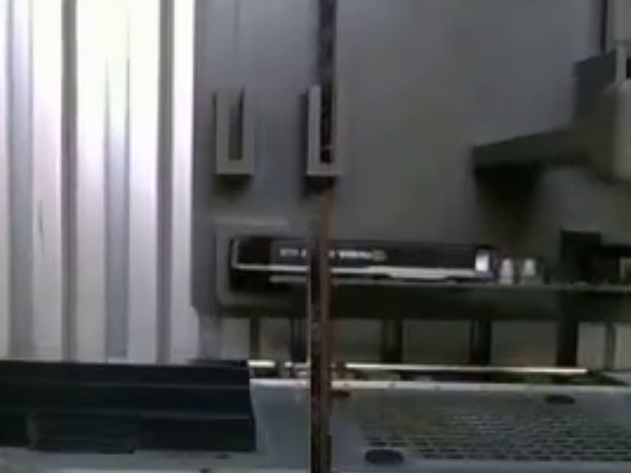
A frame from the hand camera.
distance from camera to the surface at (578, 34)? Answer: 403 mm.
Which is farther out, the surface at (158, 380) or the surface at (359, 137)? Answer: The surface at (359, 137).
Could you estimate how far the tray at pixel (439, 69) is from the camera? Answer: 395 mm.
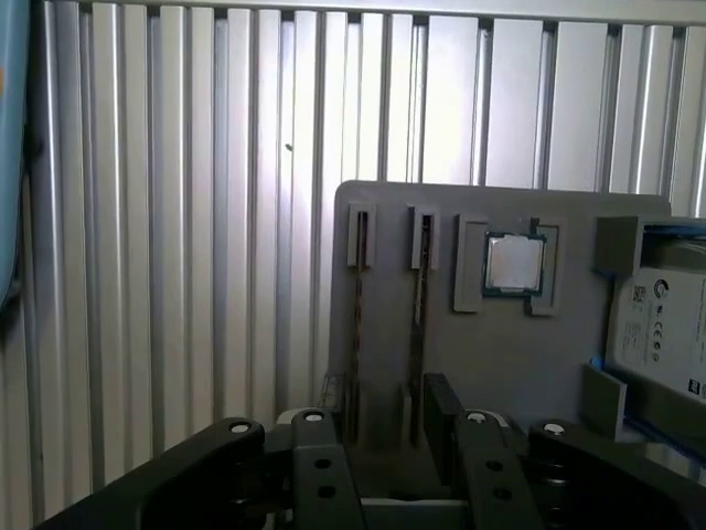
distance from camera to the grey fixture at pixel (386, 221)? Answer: 260 mm.
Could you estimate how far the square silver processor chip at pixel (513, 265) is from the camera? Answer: 254 mm.
